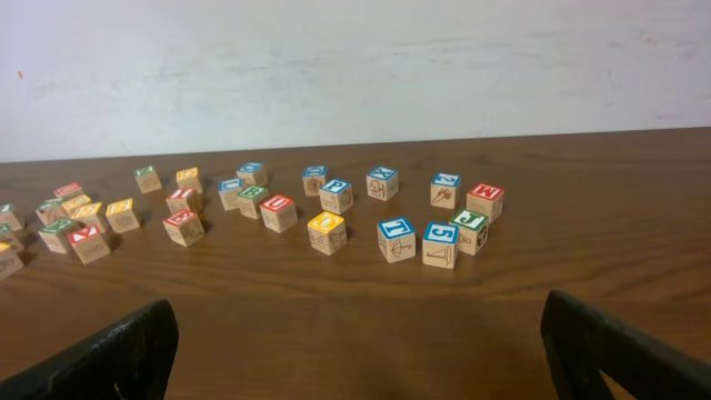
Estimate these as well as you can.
Looking at the red-faced cube at pixel (280, 217), how wide is it?
Answer:
0.039 metres
camera to the red-faced cube at pixel (280, 217) distance pls
Answer:
0.414 metres
